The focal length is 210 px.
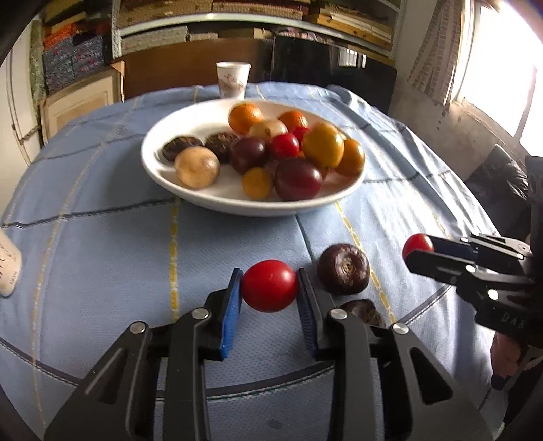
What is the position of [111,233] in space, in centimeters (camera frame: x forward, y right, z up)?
(15.3, -14.5, -0.9)

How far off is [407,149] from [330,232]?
333 mm

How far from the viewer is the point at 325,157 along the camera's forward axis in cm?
16.3

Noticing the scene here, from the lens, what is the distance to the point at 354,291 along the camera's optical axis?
5.27 inches

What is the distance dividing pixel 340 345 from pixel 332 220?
14.2cm

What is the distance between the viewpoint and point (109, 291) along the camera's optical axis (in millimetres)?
121

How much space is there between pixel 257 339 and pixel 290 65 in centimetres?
128.8

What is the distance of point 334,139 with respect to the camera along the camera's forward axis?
0.159m

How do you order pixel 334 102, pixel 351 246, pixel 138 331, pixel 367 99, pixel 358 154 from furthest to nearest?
pixel 367 99 → pixel 334 102 → pixel 358 154 → pixel 351 246 → pixel 138 331

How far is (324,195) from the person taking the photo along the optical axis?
7.22 inches

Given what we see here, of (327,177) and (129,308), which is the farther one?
(327,177)

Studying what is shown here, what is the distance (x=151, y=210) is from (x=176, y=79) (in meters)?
1.151

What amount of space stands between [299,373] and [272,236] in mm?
109

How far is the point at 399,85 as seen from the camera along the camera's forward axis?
3.618 ft

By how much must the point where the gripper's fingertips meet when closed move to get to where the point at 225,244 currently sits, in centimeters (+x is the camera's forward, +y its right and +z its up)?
(3.3, -3.4, 1.8)

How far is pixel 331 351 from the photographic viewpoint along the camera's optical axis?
0.217 feet

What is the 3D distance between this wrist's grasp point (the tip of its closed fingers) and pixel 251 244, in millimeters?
42

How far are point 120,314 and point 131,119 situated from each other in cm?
38.1

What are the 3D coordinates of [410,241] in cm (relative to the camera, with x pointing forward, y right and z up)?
(12.9, 10.6, -1.3)

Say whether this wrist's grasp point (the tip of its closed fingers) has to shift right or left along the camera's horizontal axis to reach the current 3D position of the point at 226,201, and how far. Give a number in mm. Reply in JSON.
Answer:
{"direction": "left", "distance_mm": 28}

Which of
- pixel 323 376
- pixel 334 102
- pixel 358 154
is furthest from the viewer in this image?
pixel 334 102

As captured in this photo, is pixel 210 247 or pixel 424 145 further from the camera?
pixel 424 145

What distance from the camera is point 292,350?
117 millimetres

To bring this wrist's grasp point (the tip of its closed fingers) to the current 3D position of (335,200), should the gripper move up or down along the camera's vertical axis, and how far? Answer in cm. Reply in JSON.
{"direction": "up", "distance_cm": 5.3}

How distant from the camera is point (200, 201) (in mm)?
144

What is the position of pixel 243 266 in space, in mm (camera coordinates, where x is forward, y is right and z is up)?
(153, -18, -32)

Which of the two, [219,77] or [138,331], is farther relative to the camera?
[219,77]
